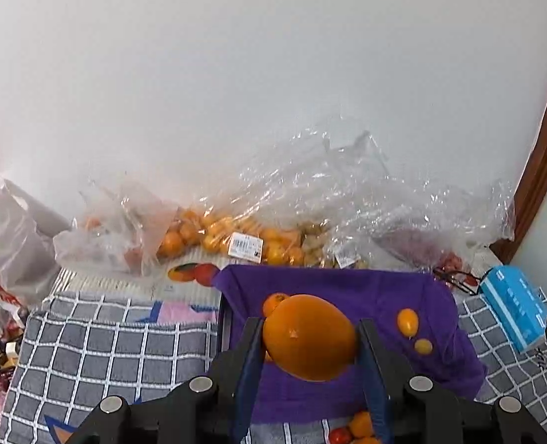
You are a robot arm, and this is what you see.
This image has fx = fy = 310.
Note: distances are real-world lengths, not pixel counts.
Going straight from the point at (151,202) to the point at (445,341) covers 18.0 inches.
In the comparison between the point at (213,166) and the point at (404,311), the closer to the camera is the point at (404,311).
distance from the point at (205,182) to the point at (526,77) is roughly 27.0 inches
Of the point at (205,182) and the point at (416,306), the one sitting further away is the point at (205,182).
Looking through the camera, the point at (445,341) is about 13.7 inches away.
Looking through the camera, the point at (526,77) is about 16.5 inches away.
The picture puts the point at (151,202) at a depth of 16.2 inches.
